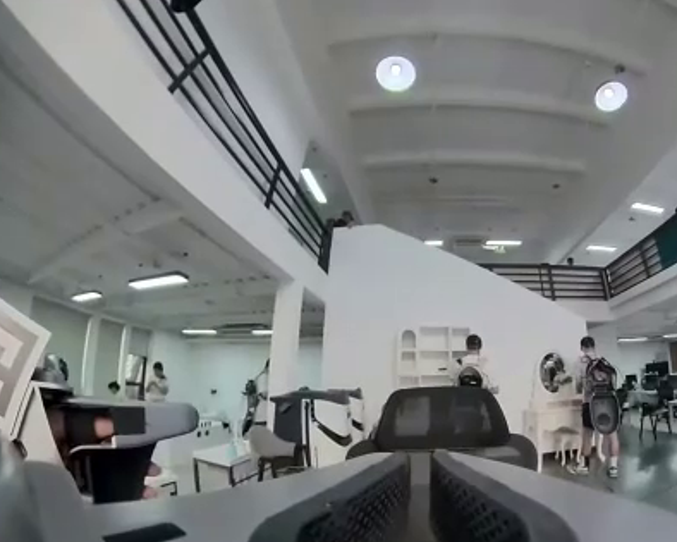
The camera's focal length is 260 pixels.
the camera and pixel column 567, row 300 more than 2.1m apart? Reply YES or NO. YES
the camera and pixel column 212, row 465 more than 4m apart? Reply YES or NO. NO
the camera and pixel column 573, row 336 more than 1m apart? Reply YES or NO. YES
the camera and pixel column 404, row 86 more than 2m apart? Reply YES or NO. YES
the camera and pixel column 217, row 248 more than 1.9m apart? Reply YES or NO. YES
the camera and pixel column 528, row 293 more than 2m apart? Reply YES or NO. YES
